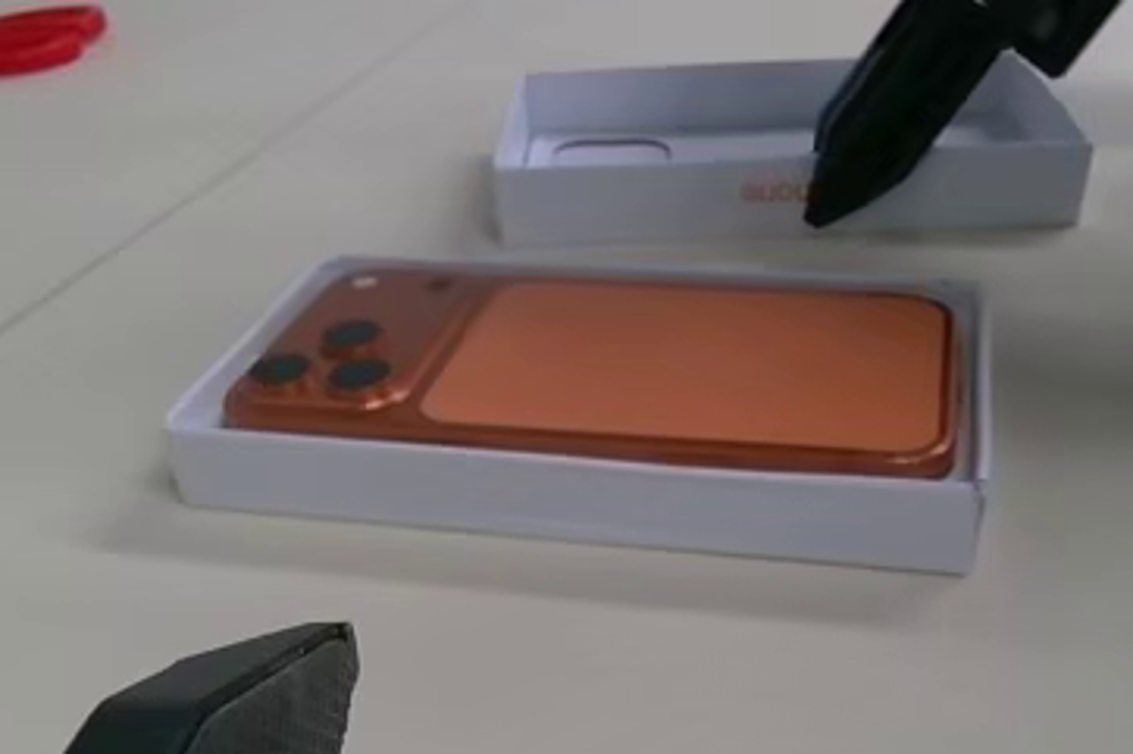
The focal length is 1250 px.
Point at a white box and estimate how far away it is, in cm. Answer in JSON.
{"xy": [793, 517], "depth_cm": 24.4}
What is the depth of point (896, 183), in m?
0.36
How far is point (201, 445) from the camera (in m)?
0.27
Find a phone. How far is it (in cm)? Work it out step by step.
Position in the image: (743, 377)
Edges: (274, 343), (961, 389)
Apparent span = sqrt((961 - 274)^2 + (389 - 343)^2) = 689 px
Actual span: about 15.7 cm
Depth = focal length * actual span / apparent span = 1250 * 15.7 / 689 = 28.5 cm
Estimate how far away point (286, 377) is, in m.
0.27
